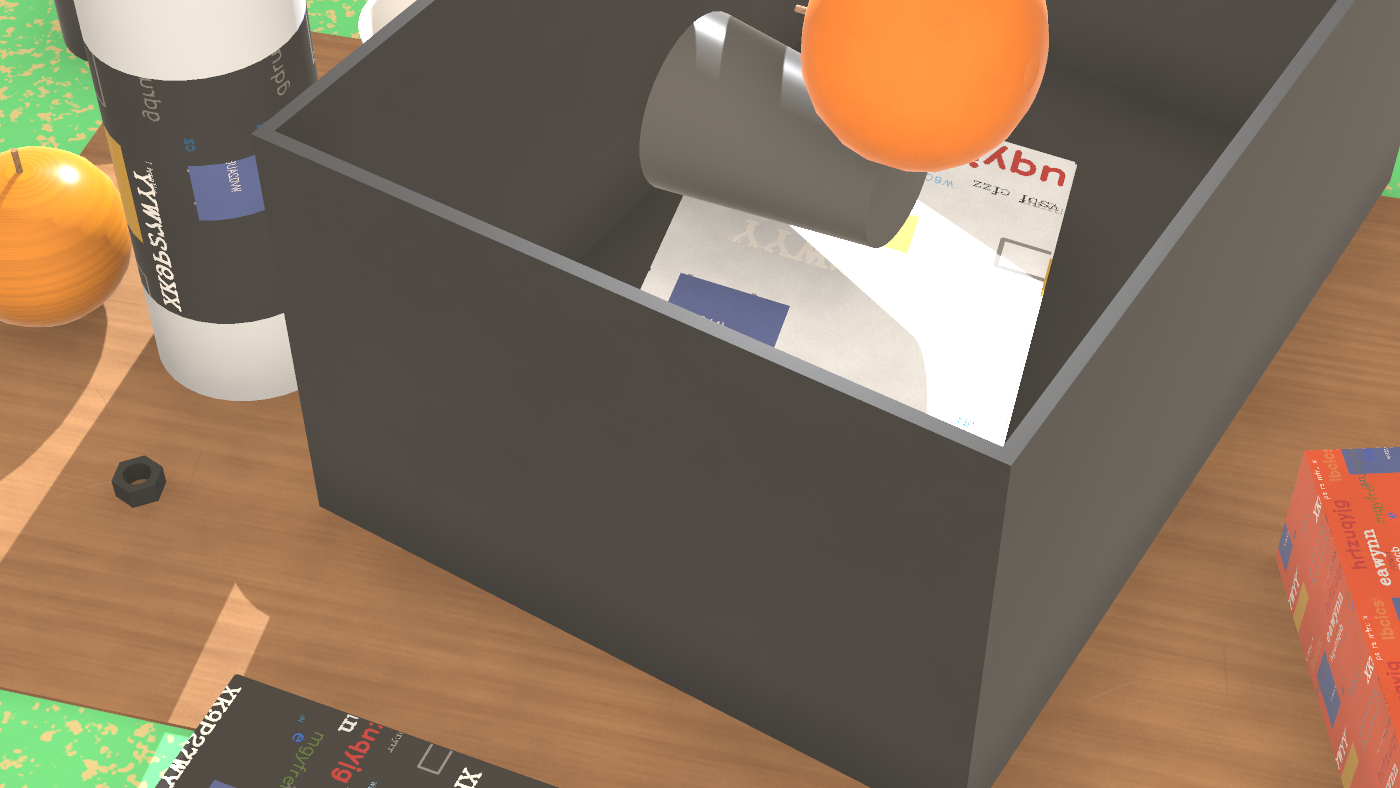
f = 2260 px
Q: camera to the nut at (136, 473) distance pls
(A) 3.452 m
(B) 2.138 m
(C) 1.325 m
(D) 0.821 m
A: D
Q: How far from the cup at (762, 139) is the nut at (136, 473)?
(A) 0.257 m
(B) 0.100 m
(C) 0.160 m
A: A
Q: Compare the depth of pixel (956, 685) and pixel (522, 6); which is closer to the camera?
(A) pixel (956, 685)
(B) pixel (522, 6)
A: A
